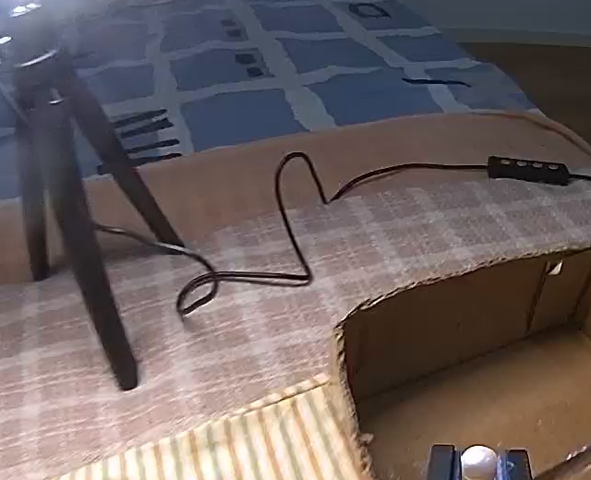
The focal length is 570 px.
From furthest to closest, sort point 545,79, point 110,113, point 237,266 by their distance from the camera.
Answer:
point 545,79, point 110,113, point 237,266

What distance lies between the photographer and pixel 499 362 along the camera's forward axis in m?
0.290

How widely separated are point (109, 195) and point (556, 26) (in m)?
1.835

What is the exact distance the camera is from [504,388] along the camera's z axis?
10.91 inches

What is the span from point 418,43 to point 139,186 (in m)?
0.551

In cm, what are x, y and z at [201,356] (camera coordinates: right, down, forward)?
(-5.5, 6.3, 31.7)

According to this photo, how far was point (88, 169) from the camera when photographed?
0.515 meters

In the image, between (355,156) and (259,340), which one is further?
(355,156)

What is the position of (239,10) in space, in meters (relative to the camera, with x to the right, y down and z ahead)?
(-0.112, -0.375, 0.892)

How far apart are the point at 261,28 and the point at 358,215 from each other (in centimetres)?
51.2

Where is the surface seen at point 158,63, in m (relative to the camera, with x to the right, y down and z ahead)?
(-0.193, -0.233, 0.724)

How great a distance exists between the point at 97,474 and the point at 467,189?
33.4 cm

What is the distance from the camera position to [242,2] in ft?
3.061

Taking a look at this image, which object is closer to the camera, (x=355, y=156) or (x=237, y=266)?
(x=237, y=266)

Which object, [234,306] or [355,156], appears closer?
[234,306]

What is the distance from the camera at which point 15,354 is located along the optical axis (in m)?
0.325

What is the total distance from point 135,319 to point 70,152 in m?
0.116

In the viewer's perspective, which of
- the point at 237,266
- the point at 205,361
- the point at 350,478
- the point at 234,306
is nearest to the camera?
the point at 350,478

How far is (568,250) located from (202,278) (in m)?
0.223

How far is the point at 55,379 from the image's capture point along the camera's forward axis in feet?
1.015

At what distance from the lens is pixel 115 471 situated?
253mm

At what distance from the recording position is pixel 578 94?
57.84 inches

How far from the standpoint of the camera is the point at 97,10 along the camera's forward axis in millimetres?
933
